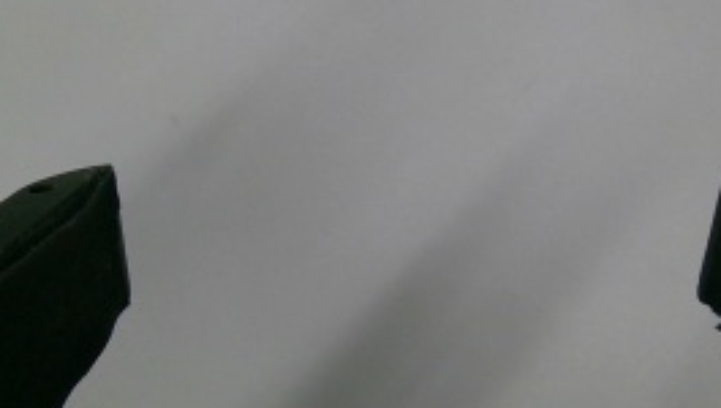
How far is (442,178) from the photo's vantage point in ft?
0.58

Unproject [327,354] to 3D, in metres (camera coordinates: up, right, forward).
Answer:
(-0.041, -0.009, 0.163)

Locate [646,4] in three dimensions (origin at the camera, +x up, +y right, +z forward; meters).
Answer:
(0.067, 0.096, 0.194)

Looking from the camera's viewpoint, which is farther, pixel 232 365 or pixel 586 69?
pixel 586 69

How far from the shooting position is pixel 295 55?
0.616 feet

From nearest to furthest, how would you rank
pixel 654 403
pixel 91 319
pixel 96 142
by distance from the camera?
pixel 91 319
pixel 654 403
pixel 96 142

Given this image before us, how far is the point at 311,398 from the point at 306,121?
3.18 inches

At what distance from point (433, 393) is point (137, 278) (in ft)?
0.29

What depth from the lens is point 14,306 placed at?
0.07 meters

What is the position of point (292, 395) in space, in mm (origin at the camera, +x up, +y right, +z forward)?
(-51, -18, 160)

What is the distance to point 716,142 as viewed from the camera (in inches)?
7.08

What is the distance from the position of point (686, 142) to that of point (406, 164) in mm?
88

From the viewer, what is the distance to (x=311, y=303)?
0.546 ft

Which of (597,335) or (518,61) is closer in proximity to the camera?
(597,335)

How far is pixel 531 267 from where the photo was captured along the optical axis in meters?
0.17

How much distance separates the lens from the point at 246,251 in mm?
171

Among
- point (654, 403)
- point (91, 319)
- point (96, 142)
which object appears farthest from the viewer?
point (96, 142)

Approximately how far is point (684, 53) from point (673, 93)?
0.053 feet

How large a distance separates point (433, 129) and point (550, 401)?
84mm

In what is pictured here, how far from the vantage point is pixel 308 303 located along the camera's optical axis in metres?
0.17

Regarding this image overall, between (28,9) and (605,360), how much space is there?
0.21 m

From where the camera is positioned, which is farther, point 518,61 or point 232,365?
point 518,61

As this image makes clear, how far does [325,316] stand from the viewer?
0.543ft
